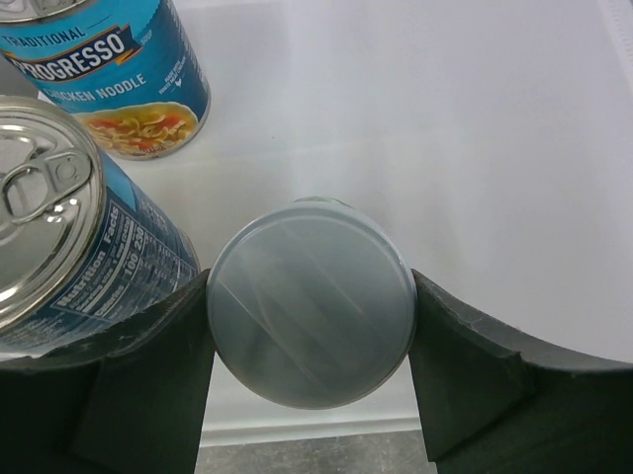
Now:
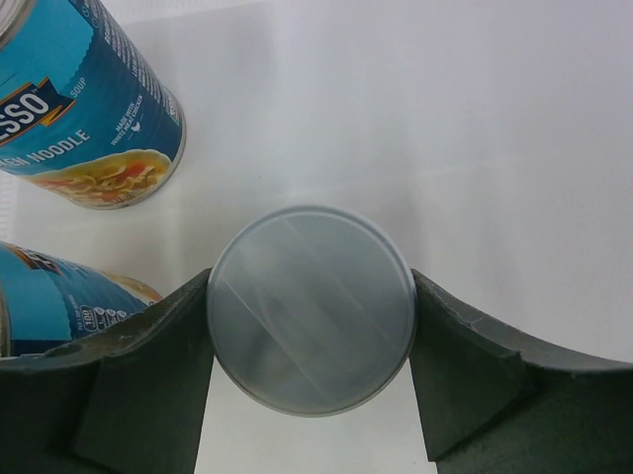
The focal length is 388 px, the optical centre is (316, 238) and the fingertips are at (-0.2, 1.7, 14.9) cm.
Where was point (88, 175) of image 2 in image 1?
[135, 118]
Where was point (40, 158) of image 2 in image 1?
[104, 95]
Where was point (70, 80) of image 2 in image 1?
[142, 30]
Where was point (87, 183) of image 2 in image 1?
[132, 127]
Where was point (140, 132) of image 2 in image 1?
[181, 88]
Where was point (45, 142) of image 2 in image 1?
[113, 80]
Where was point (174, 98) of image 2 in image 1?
[203, 70]
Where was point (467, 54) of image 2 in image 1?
[445, 51]
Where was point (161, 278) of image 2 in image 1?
[185, 222]
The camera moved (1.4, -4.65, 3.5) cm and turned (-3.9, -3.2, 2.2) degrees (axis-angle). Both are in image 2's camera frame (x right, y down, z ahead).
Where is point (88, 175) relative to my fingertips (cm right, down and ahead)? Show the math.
Same point in image 1: (135, 118)
Lens distortion: small
With the camera's turn undone = (135, 118) rotated by (3.9, 3.2, -2.2) degrees = (152, 98)
Disparity in y = 98 − 175 = -77 px
Pixels from centre = 98 − 238 = -140 px
Depth = (focal length × move down − pixels from centre × move ahead) ÷ disparity = (388 × (-4.65) − (-140) × 3.5) ÷ (-77) = (-1804.2 − (-490)) ÷ (-77) = -1314.2 ÷ (-77) = 17.1 cm
Right of the camera = (x − centre x) × depth ÷ focal length = (88 − 316) × 17.1 ÷ 388 = -10.0 cm
Down from the camera = (y − centre y) × depth ÷ focal length = (175 − 238) × 17.1 ÷ 388 = -2.8 cm
From the fingertips = (right, down, depth) − fingertips = (-10.0, -2.8, 17.1) − (-0.2, 1.7, 14.9) = (-9.8, -4.5, 2.2) cm
Between the fingers? no
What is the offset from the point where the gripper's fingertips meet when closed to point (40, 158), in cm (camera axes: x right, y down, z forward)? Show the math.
Same point in image 1: (104, 95)
Lens distortion: small
With the camera's turn undone = (104, 95) rotated by (3.9, 3.2, -2.2) degrees = (120, 77)
Disparity in y = 77 − 158 = -81 px
Pixels from centre = 77 − 238 = -161 px
Depth = (focal length × move down − pixels from centre × move ahead) ÷ disparity = (388 × (-4.65) − (-161) × 3.5) ÷ (-81) = (-1804.2 − (-563.5)) ÷ (-81) = -1240.7 ÷ (-81) = 15.3 cm
Right of the camera ≈ -11.1 cm
Down from the camera ≈ -3.2 cm
From the fingertips = (right, down, depth) − fingertips = (-11.1, -3.2, 15.3) − (-0.2, 1.7, 14.9) = (-10.9, -4.9, 0.4) cm
Between the fingers? no
